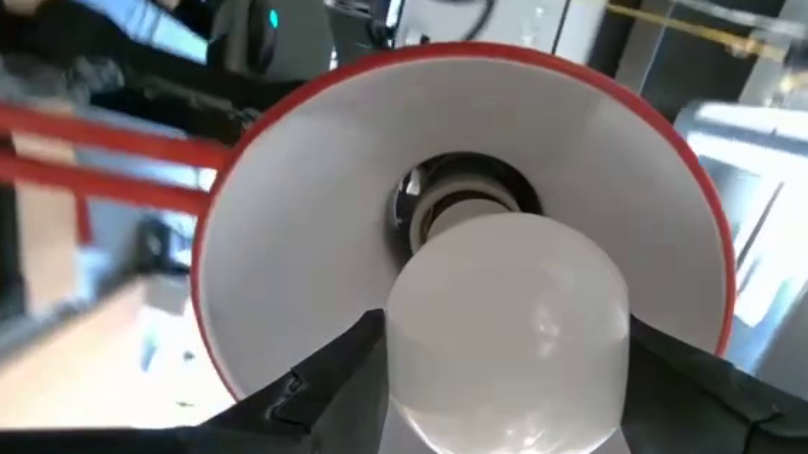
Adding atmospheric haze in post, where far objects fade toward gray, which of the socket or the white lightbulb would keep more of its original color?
The white lightbulb
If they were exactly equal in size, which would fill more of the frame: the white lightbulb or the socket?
The white lightbulb
